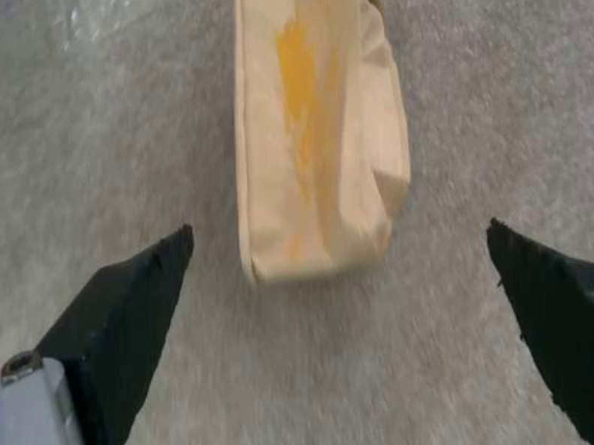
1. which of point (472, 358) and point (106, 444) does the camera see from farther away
Point (472, 358)
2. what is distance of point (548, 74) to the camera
11.1 inches
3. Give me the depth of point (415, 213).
10.9 inches
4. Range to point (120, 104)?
11.7 inches
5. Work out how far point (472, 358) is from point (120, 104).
12.3 inches
